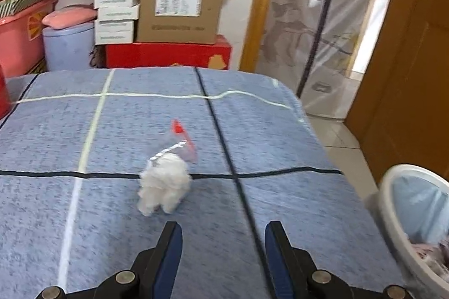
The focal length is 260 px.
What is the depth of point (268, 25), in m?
1.120
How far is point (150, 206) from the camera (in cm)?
20.3
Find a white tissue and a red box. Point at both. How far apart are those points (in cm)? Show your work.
White tissue: at (164, 178), depth ≈ 19.5 cm
Red box: at (138, 53), depth ≈ 69.3 cm
Gap across the image ≈ 39.5 cm
Depth gap = 69.3 - 19.5 = 49.8 cm
Total distance = √(gap across the image² + depth gap²) = √(39.5² + 49.8²) = 63.6 cm
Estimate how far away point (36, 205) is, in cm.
18.5
